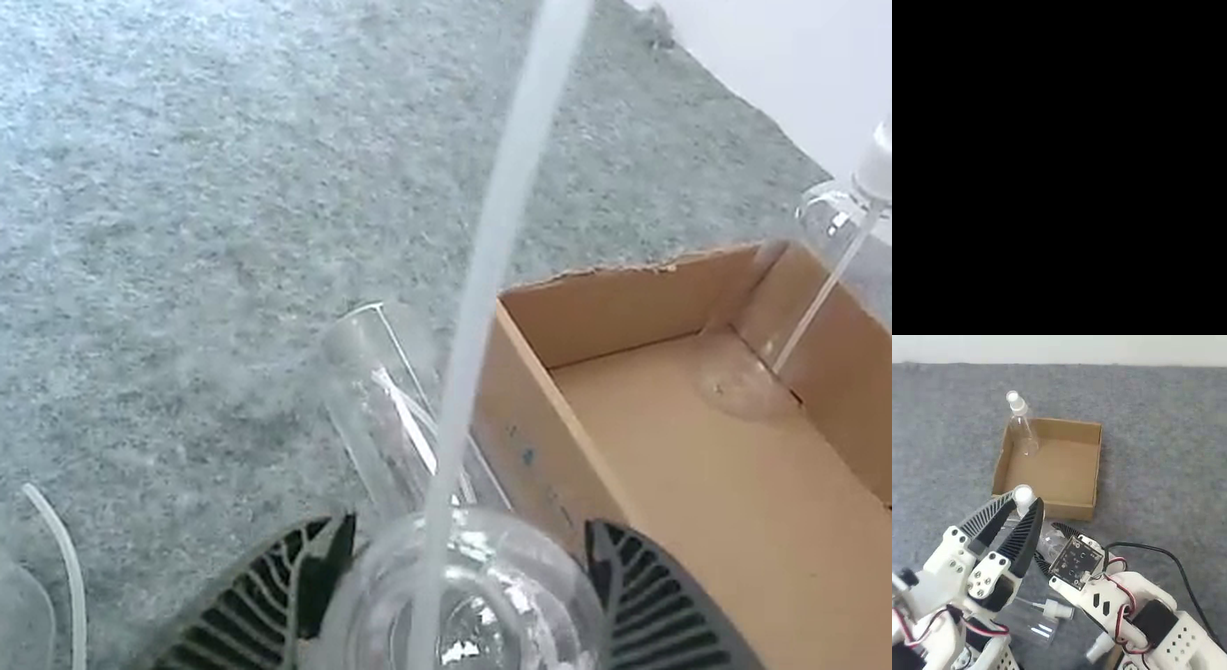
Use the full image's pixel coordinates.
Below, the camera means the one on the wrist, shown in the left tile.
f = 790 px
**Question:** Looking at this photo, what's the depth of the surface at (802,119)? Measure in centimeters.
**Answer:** ~51.7 centimeters.

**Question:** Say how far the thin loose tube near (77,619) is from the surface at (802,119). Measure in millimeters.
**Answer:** ~498 millimeters.

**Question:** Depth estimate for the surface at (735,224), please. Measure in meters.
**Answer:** ~0.442 meters.

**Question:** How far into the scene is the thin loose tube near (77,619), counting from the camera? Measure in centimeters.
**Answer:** ~20.8 centimeters.

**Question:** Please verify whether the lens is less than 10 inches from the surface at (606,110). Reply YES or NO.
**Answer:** NO.

